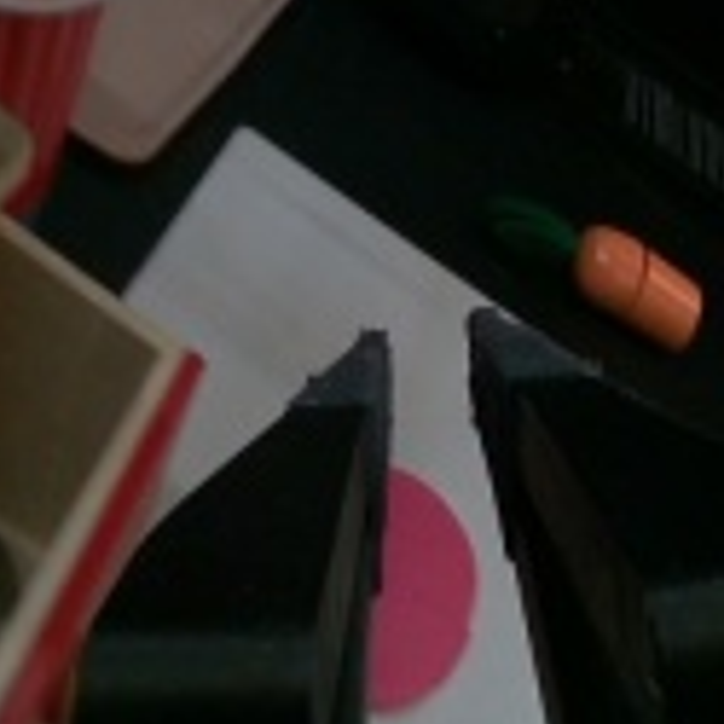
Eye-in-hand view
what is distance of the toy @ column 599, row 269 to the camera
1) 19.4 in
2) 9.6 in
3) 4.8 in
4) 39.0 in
1
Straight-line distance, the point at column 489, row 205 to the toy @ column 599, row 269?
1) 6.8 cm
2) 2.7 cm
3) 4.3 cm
1
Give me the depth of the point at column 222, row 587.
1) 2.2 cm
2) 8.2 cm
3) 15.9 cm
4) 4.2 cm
2
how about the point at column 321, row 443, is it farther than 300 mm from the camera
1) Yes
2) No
2
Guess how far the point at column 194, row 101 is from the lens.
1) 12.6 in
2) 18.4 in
2
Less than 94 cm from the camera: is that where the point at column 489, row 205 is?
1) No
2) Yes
2
